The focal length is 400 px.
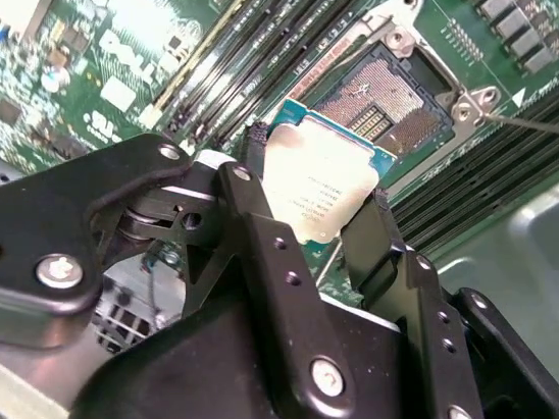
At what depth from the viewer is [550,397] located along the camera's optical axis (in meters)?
0.087

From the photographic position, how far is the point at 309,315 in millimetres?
72

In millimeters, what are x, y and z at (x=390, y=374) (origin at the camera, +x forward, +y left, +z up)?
(79, -22, -32)

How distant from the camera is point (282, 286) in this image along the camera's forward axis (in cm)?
7.4

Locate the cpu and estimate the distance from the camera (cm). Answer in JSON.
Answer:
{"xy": [314, 188], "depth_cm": 14.7}

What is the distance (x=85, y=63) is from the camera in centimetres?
17.9

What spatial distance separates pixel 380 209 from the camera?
0.142 meters

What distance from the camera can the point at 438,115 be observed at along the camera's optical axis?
0.180 m

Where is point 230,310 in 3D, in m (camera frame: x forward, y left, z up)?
(0.074, 0.009, -0.018)

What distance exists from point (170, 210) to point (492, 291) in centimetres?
16.5

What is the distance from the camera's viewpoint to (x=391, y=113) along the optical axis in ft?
0.594

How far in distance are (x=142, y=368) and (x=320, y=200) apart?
0.338ft

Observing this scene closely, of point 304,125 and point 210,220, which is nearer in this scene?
point 210,220

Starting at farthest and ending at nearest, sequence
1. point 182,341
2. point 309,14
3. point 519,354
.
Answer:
point 309,14, point 519,354, point 182,341

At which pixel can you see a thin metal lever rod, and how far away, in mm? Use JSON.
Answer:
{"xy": [549, 126], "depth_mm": 149}

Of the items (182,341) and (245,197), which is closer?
(182,341)

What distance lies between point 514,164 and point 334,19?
11.1 cm

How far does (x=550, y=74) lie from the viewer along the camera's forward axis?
0.557 ft

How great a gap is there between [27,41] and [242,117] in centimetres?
9.9
